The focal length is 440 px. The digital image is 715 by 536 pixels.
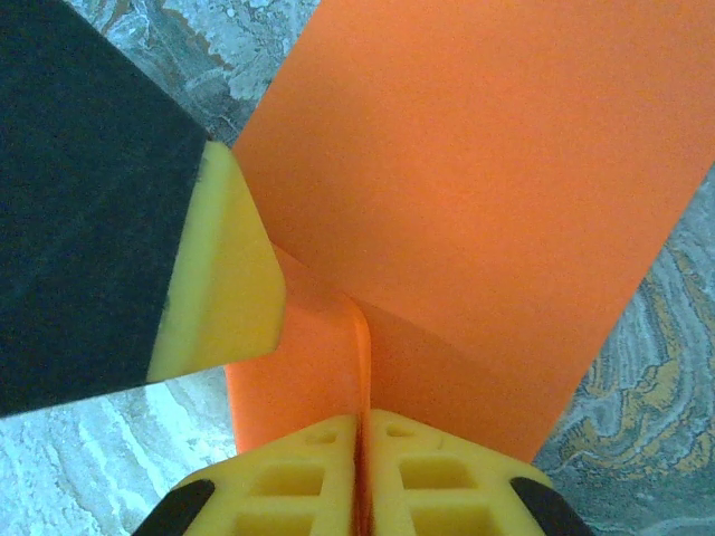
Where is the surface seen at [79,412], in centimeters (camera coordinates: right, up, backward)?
(-7.5, -3.9, -11.5)

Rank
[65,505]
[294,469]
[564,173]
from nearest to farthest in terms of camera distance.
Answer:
[294,469] < [564,173] < [65,505]

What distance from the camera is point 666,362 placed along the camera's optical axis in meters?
0.08

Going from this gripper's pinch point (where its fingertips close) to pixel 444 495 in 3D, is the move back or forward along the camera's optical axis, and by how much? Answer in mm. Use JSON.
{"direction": "back", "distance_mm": 34}

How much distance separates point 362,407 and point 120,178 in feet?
0.21

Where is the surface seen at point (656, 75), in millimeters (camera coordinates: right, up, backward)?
(62, 40, -90)

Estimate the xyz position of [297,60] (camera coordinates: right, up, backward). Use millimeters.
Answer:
(-16, 54, -112)

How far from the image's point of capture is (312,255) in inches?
4.07

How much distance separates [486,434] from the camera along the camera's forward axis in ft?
0.29

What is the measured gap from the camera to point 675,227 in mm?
86

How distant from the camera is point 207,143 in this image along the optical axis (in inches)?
2.47

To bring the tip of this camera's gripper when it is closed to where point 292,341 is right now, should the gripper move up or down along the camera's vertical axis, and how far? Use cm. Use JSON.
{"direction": "up", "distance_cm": 1.9}

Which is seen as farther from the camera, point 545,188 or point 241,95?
point 241,95

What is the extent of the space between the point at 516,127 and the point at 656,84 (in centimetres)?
2.9

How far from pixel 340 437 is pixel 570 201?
0.216ft

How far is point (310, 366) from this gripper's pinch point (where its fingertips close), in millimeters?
19

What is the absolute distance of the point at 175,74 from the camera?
0.12 m

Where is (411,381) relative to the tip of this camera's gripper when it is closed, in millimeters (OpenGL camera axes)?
(10, 11, 0)

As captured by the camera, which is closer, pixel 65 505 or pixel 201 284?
pixel 201 284

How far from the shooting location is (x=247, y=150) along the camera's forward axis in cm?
11.3

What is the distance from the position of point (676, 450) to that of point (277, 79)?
12.1 centimetres

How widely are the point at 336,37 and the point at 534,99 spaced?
51mm

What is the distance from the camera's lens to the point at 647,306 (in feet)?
0.28

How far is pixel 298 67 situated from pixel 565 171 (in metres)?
0.07

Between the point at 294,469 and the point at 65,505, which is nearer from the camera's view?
the point at 294,469

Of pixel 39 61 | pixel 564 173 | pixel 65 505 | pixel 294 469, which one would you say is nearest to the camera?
pixel 39 61

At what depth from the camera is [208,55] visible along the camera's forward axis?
122 mm
